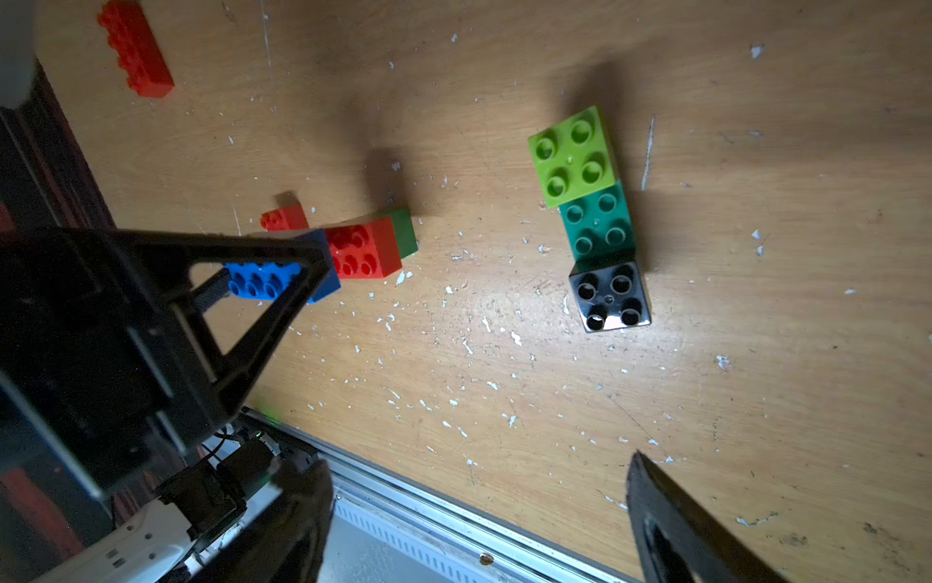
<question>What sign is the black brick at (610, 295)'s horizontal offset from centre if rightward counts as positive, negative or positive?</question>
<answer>positive</answer>
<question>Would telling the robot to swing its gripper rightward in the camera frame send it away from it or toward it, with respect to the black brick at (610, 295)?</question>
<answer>toward it</answer>
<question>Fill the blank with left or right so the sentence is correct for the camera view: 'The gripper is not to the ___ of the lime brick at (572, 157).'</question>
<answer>right</answer>
